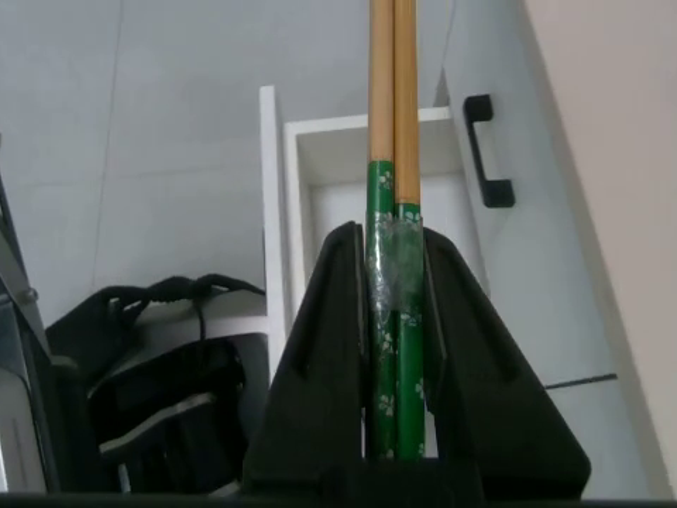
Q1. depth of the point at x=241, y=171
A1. 1.154m.

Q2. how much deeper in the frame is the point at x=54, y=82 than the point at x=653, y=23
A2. 1.051m.

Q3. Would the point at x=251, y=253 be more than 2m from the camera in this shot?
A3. No.

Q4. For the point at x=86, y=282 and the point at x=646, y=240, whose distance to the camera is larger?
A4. The point at x=86, y=282.

